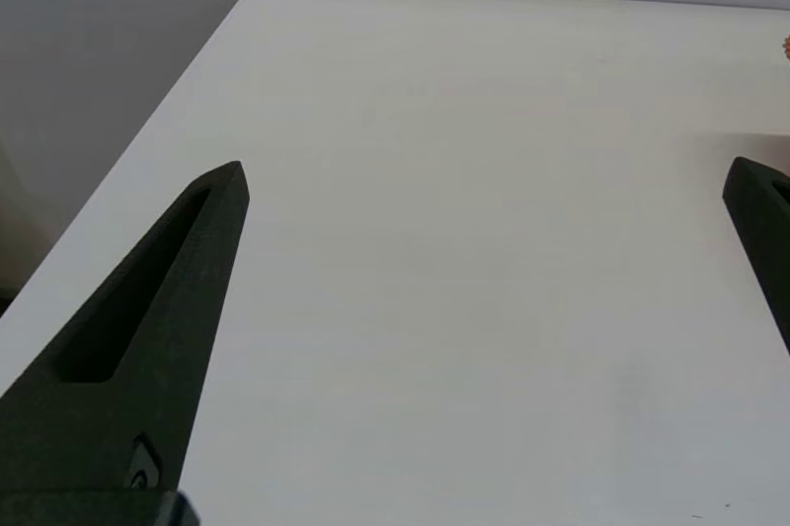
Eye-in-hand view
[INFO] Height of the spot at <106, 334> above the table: 21.1 centimeters
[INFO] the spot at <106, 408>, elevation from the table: 21.5 centimeters
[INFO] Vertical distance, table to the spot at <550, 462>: 0.0 centimeters
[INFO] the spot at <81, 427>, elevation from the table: 21.6 centimeters
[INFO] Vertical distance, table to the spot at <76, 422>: 21.6 centimeters
